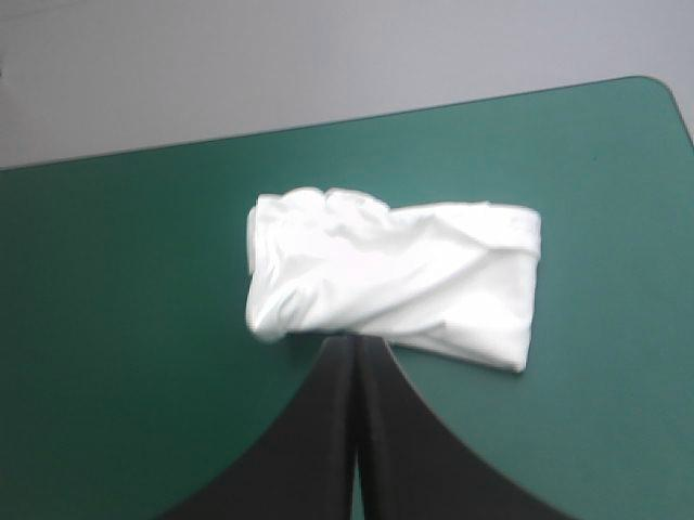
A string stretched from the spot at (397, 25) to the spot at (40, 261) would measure 520 millimetres.
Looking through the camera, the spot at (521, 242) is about 467 millimetres away.
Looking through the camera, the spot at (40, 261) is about 624 millimetres away.
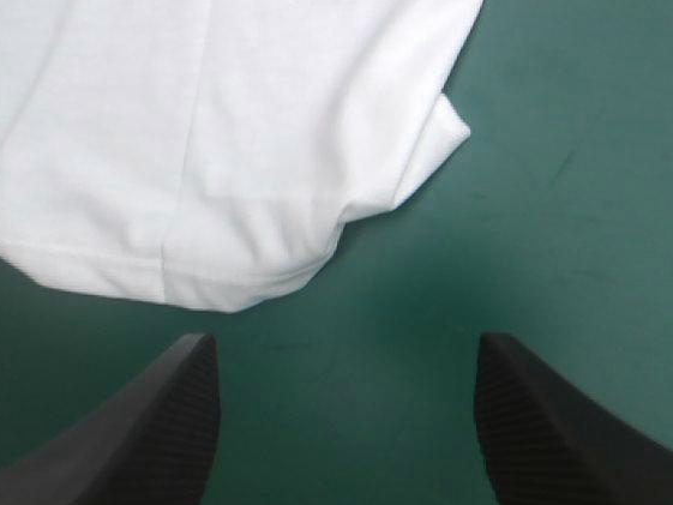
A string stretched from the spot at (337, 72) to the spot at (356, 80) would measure 14 millimetres.
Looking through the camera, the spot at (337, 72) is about 255 millimetres away.
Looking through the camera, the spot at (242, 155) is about 264 millimetres away.
